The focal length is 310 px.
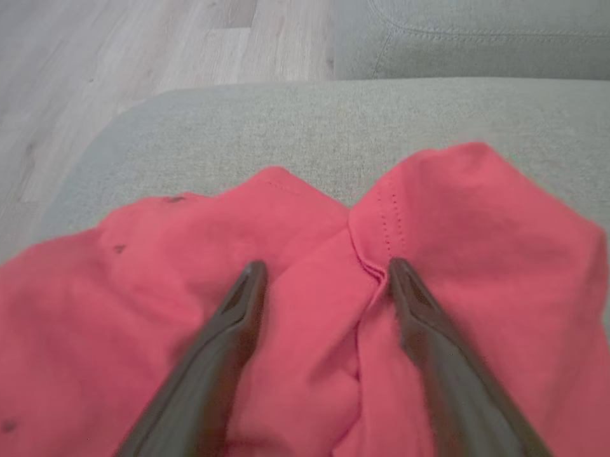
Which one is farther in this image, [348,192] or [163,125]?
[163,125]

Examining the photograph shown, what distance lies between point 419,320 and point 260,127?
17.7 centimetres

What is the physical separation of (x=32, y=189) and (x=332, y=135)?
2.734 ft

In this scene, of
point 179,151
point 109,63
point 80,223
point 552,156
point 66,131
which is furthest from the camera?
point 109,63

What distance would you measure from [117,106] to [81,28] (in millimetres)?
459

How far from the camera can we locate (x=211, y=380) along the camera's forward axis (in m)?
0.07

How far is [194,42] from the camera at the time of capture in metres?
0.93

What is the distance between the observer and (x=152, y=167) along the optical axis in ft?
0.70

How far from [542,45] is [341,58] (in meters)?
0.24

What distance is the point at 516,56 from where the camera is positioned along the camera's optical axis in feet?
1.03

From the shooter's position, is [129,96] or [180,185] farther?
[129,96]

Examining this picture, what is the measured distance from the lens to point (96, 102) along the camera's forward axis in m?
0.85

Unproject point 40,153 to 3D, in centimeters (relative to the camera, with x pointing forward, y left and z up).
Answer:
(78.6, 64.4, 18.2)

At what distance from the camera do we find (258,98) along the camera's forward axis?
0.24 m

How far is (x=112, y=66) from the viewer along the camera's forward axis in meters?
0.92

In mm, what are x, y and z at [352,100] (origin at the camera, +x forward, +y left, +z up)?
(219, -33, 89)

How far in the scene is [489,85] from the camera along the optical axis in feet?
0.69

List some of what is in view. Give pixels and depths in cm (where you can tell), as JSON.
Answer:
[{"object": "crumpled red garment", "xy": [478, 216]}, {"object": "wooden floor", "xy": [15, 95], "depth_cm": 91.1}]
